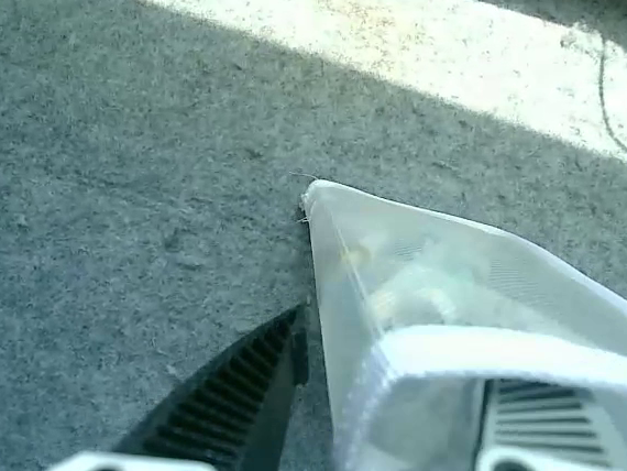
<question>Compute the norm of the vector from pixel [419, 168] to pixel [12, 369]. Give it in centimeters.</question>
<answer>Roughly 24.9 cm.</answer>
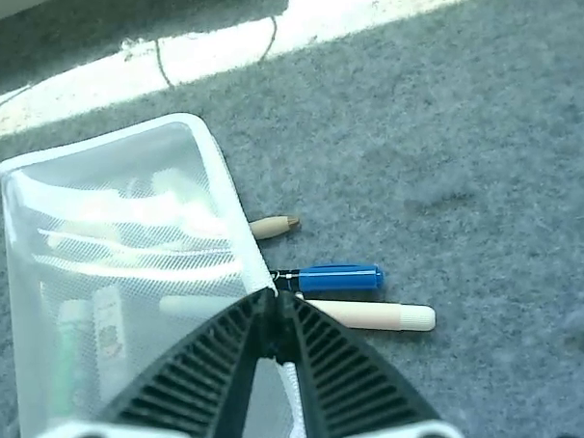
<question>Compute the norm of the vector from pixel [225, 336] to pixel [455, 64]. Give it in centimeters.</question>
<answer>Roughly 22.5 cm.</answer>
